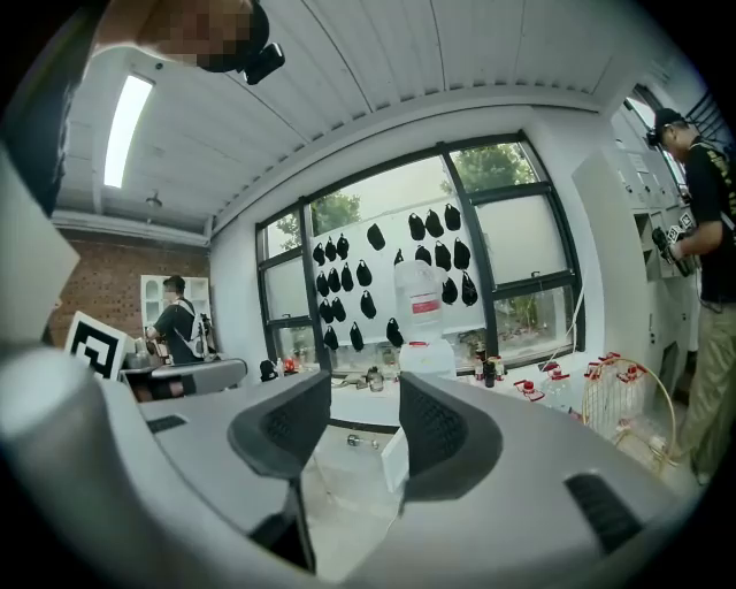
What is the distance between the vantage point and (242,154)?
4.295 ft

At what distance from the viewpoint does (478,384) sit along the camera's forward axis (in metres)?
1.108

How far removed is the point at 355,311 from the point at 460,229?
1.255 metres

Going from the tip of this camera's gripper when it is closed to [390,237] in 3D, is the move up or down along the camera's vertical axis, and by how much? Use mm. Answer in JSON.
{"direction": "up", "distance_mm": 555}

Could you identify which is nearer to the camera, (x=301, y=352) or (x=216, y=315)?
(x=301, y=352)

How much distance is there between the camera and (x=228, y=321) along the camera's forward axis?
215.1 cm

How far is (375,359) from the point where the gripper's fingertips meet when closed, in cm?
171.0

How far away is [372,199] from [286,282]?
1.409m

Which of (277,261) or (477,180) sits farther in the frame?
(277,261)

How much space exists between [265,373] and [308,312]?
0.972m

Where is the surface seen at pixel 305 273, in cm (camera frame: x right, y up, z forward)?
(-70.3, 18.9, 187.9)

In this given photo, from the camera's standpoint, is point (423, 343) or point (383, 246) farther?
point (383, 246)

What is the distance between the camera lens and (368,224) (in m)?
1.694

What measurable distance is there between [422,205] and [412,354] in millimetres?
1320

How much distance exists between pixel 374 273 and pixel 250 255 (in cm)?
180.8

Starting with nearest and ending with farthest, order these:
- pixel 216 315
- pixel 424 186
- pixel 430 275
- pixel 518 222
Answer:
pixel 430 275 → pixel 518 222 → pixel 424 186 → pixel 216 315

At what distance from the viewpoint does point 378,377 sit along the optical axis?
1391 mm

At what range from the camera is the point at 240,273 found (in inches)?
79.60

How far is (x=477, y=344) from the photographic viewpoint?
53.51 inches

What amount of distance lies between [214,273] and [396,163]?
3.162 metres

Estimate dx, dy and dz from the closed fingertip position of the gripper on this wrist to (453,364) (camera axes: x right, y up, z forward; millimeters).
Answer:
(461, -340, 715)

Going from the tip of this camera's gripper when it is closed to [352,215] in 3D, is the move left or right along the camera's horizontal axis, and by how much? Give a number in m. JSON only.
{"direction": "left", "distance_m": 0.159}

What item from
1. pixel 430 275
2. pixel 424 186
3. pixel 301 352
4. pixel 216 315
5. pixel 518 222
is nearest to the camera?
pixel 430 275

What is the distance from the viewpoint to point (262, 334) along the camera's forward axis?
2.126 metres

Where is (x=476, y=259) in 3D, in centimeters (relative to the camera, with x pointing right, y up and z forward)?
(89.1, 25.0, 127.2)

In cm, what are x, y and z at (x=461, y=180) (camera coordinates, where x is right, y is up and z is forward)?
(87.7, 102.9, 134.5)

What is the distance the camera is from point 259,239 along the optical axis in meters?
2.258
